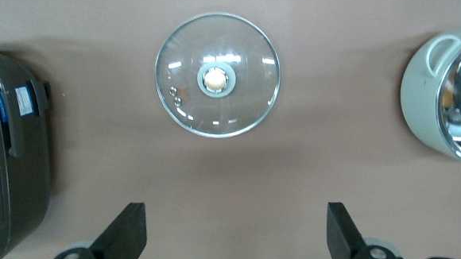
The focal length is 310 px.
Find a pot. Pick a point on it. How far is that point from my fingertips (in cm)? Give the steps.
Where the fingertips would meet: pixel (237, 209), depth ≈ 16.4 cm
Pot: pixel (429, 106), depth ≈ 51.4 cm
Forward = object depth - fingertip depth = 51.4 - 16.4 = 35.0 cm
Right of the fingertips ≈ 30.0 cm
Down from the fingertips ≈ -4.1 cm
Straight-line distance = √(forward² + right² + down²) = √(35.0² + 30.0² + (-4.1)²) = 46.3 cm
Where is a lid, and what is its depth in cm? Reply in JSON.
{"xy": [216, 85], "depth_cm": 53.9}
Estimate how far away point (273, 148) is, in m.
0.62
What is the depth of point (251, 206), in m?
0.64
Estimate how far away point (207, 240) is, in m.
0.64
